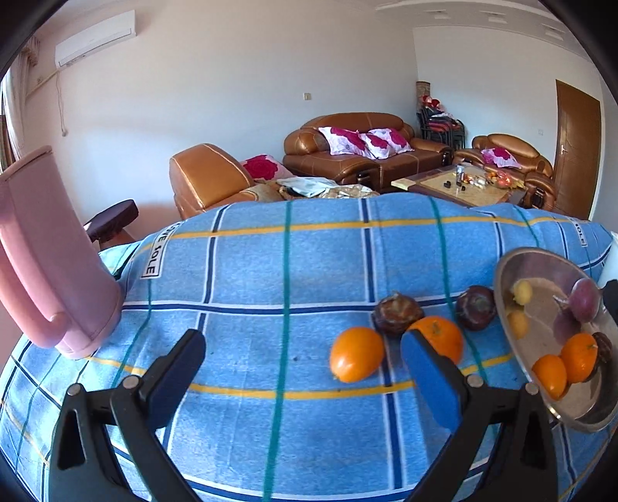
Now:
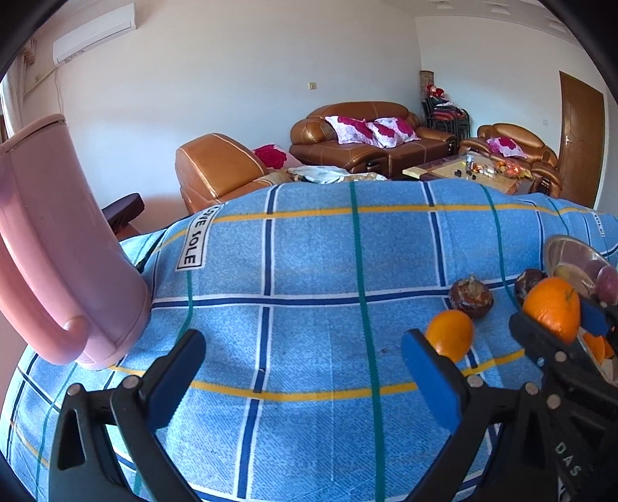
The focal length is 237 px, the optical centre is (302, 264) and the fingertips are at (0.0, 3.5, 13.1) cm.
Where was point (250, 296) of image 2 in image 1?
[193, 303]
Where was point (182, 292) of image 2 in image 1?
[144, 297]
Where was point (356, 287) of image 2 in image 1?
[282, 299]
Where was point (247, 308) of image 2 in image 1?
[188, 313]
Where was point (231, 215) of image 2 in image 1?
[185, 232]
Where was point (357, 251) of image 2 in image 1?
[285, 267]
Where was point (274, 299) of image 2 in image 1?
[211, 307]
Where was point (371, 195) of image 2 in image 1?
[306, 213]
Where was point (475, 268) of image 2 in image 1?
[412, 284]
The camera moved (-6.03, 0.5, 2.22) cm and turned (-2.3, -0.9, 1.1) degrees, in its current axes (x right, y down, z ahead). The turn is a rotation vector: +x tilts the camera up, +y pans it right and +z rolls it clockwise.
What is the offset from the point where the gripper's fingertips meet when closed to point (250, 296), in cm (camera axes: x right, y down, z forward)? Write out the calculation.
Same point in image 1: (193, 303)
Lens distortion: too large to triangulate
Estimated depth ≈ 19.5 cm
Right of the camera = (x − centre x) × depth ÷ focal length = (250 − 302) × 19.5 ÷ 237 = -4.3 cm
Down from the camera = (y − centre y) × depth ÷ focal length = (296 − 264) × 19.5 ÷ 237 = 2.6 cm
From the fingertips = (right, down, depth) − fingertips = (-4.3, 2.6, 19.5) − (0.0, 3.5, 13.1) = (-4.3, -0.9, 6.4) cm
Would closing now pinch that exact spot? no
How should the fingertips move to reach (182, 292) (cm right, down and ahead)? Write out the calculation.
Same point in image 1: (144, 297)
Lens distortion: too large to triangulate
Estimated depth ≈ 20.7 cm
Right of the camera ≈ -11.6 cm
Down from the camera ≈ 2.7 cm
From the fingertips = (right, down, depth) − fingertips = (-11.6, 2.7, 20.7) − (0.0, 3.5, 13.1) = (-11.6, -0.8, 7.6) cm
Would closing now pinch that exact spot? no
